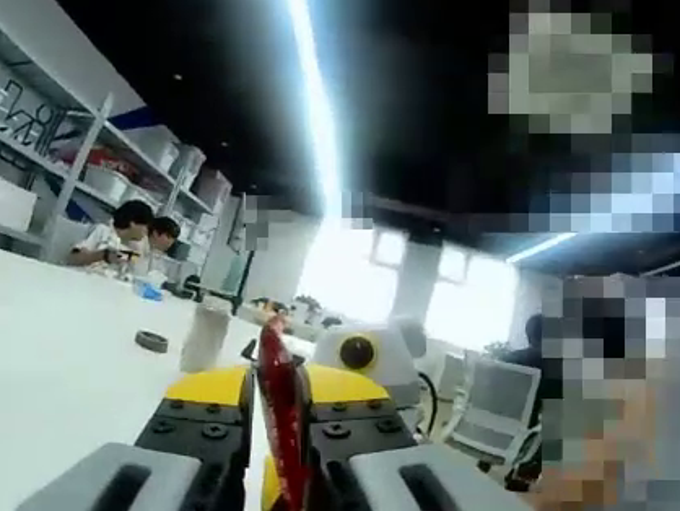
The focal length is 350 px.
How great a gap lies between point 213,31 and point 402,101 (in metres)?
1.596

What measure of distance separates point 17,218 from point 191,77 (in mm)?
2072

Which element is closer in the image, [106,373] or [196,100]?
[106,373]

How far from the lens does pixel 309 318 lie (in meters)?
3.846

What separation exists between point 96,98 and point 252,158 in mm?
2195

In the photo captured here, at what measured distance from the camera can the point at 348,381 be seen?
3.87 inches

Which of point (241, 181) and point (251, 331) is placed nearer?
point (251, 331)

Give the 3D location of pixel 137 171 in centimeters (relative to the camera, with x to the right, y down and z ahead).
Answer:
(-220.9, -88.3, 321.4)

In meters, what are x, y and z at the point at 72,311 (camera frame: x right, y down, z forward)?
(-0.622, 0.159, 0.629)

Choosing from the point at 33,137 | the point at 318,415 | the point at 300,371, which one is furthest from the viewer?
the point at 33,137

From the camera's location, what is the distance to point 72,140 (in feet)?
7.240

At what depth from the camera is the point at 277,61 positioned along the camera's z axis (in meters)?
2.369

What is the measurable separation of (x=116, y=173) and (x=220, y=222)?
8.147 ft

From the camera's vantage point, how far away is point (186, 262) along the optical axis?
4286mm

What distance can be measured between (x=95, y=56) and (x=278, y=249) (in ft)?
11.970

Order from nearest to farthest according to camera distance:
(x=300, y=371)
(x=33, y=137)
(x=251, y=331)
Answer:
(x=300, y=371)
(x=251, y=331)
(x=33, y=137)

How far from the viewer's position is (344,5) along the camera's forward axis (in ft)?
5.568

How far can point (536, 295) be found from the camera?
466.5 centimetres

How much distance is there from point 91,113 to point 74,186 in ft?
2.079

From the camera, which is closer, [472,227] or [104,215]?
[104,215]

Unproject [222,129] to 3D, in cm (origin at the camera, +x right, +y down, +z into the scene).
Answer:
(-137.5, -147.8, 368.2)

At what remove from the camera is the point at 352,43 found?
2.006 m

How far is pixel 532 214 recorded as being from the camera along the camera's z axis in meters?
3.572
